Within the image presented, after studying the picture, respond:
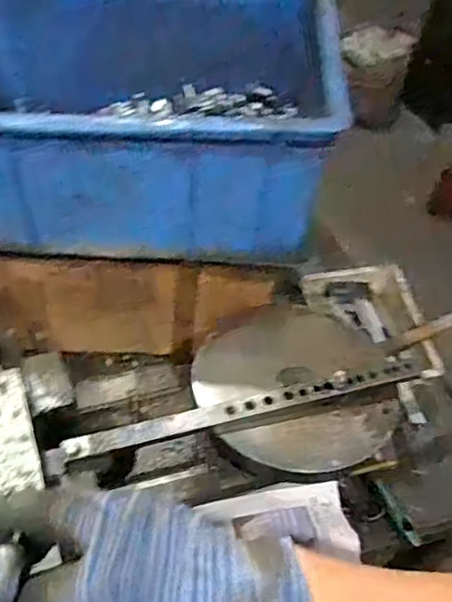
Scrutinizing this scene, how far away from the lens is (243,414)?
53.0 centimetres

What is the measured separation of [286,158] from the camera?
0.55 metres

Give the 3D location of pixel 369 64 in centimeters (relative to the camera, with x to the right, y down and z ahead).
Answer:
(53.6, -88.4, 266.9)

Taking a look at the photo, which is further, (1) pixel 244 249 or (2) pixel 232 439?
(1) pixel 244 249

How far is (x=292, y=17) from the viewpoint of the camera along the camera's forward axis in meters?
0.73

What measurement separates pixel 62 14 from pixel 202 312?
14.42 inches

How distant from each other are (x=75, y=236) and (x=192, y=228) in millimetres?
119

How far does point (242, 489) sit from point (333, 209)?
2163mm

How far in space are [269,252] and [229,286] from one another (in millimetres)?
74

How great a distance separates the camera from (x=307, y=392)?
0.55 m

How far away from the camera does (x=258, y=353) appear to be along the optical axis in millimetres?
620

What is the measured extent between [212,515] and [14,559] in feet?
1.17

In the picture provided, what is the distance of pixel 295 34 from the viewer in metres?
0.74

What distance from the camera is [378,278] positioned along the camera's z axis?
0.83 meters

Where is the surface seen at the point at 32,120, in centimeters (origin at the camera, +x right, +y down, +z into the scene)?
(-16.5, -14.9, 52.6)

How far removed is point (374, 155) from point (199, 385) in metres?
2.13

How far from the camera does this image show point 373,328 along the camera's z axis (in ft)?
2.56

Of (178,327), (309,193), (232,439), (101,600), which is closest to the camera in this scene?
(101,600)

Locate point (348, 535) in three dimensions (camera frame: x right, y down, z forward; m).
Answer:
(0.127, 0.243, 0.606)

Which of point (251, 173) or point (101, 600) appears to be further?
point (251, 173)

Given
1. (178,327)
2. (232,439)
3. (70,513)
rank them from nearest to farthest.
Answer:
(70,513)
(232,439)
(178,327)

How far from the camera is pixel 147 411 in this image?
0.58 meters

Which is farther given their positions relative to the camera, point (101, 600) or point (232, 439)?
point (232, 439)
